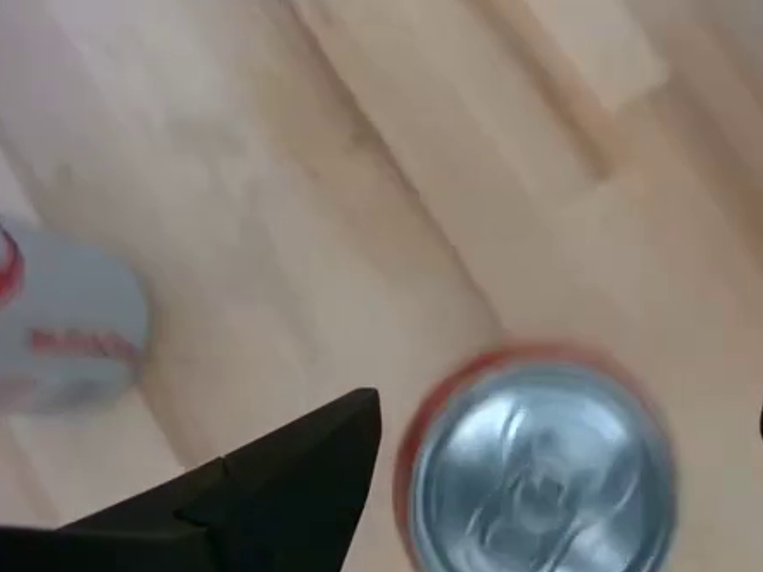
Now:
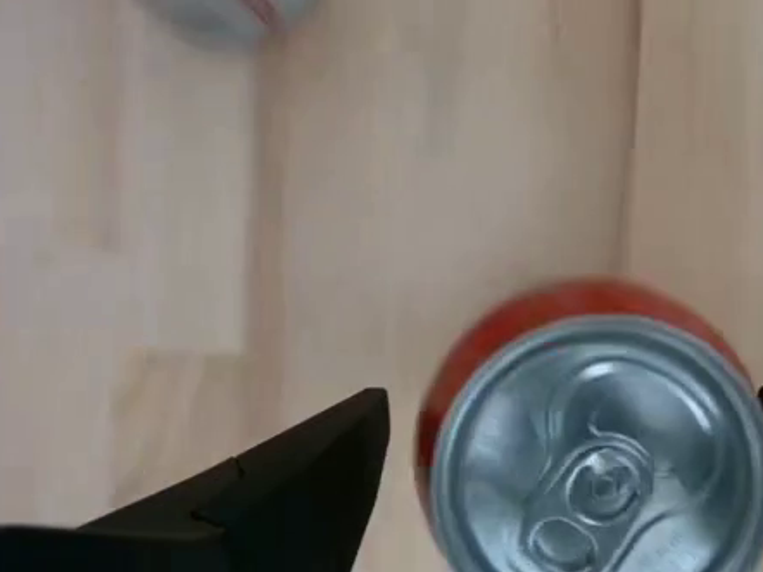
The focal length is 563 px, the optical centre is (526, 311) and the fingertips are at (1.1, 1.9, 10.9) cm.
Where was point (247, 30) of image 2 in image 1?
[114, 376]
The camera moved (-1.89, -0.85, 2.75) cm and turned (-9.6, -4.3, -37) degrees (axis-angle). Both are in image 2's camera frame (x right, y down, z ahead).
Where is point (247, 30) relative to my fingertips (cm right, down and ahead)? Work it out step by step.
Match in image 1: (114, 376)
Lens distortion: small
With the camera's turn undone = (114, 376) rotated by (9.6, 4.3, 37) degrees = (233, 43)
Disparity in x = 233 - 247 = -14 px
Pixels from centre = 233 - 526 = -293 px
Depth = (focal length × move right - pixels from centre × move ahead) / disparity = (563 × (-1.89) - (-293) × 2.75) / (-14) = (-1064.07 - (-805.75)) / (-14) = -258.32 / (-14) = 18.5 cm
Right of the camera ≈ -9.3 cm
Down from the camera ≈ -9.4 cm
Offset = (right, down, depth) - fingertips = (-9.3, -9.4, 18.5) - (1.1, 1.9, 10.9) = (-10.4, -11.3, 7.6) cm
Would the fingertips close on that exact spot? no
